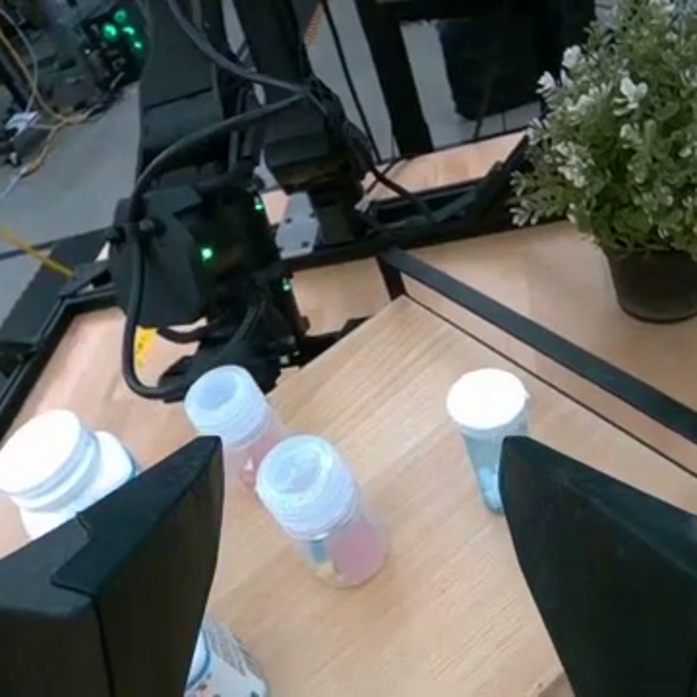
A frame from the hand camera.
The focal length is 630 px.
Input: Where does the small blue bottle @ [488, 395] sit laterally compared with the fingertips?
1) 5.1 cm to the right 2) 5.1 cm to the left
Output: 1) 5.1 cm to the right
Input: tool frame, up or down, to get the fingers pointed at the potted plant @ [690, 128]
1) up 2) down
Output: 1) up
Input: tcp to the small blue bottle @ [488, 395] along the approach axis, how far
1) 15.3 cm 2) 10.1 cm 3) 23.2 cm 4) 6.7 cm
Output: 2) 10.1 cm
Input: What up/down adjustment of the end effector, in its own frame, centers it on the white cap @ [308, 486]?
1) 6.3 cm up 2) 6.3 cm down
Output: 2) 6.3 cm down
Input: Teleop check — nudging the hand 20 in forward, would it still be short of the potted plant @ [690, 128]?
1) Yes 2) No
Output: 2) No
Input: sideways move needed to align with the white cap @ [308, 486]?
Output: 1.1 cm to the left
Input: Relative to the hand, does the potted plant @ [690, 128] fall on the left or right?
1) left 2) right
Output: 2) right
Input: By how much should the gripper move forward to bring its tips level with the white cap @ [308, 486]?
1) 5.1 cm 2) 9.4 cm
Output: 2) 9.4 cm
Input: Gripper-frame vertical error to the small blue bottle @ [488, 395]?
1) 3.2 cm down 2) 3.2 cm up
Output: 1) 3.2 cm down
